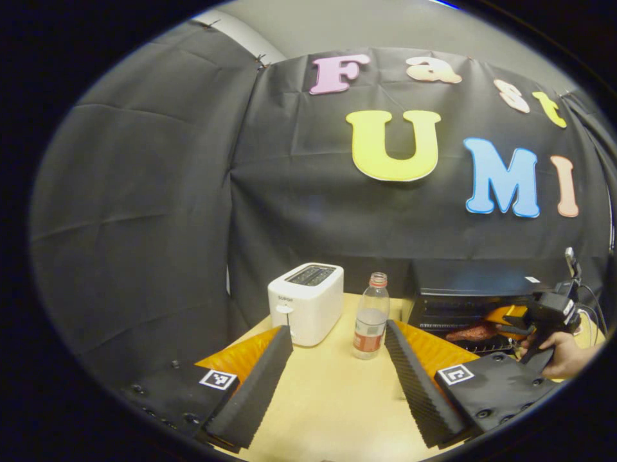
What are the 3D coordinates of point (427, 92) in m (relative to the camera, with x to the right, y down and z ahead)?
(0.449, -0.646, 0.531)

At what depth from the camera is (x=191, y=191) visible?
23.67 inches

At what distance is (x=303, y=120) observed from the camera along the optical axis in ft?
2.428

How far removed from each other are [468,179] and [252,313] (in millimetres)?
1122

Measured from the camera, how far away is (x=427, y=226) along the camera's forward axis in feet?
2.000

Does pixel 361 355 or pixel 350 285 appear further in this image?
pixel 350 285

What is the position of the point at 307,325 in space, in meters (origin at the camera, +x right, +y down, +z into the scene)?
(-0.007, 0.232, 0.402)

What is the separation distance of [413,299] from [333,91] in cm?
92.6

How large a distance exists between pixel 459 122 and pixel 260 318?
4.261 feet

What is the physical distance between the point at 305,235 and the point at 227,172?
434 mm

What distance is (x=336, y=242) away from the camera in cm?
73.2

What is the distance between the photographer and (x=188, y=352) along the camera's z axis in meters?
0.542

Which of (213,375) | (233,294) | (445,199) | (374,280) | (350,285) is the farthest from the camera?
(233,294)

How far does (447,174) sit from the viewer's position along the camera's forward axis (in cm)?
55.4

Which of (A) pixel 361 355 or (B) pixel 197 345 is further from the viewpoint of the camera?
(B) pixel 197 345

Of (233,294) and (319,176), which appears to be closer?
(319,176)

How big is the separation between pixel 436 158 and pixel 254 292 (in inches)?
38.28

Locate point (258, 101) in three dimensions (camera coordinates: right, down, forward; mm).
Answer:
(-261, -701, 774)

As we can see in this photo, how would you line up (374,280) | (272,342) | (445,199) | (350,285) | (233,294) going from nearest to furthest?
1. (272,342)
2. (374,280)
3. (445,199)
4. (350,285)
5. (233,294)

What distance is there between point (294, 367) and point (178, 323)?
465 mm

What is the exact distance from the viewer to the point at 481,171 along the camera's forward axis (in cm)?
49.8

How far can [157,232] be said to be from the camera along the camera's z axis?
499 millimetres

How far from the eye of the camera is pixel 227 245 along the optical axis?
78.0 cm
